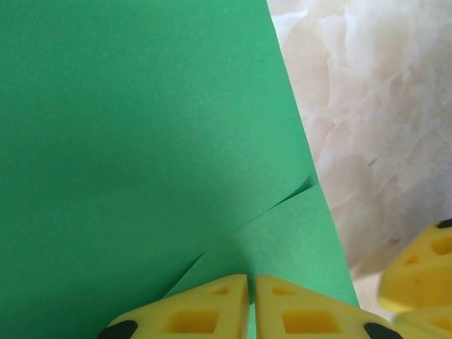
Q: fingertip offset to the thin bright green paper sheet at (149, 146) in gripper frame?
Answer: You'd move 2.2 cm left, 4.7 cm up and 0.6 cm back.
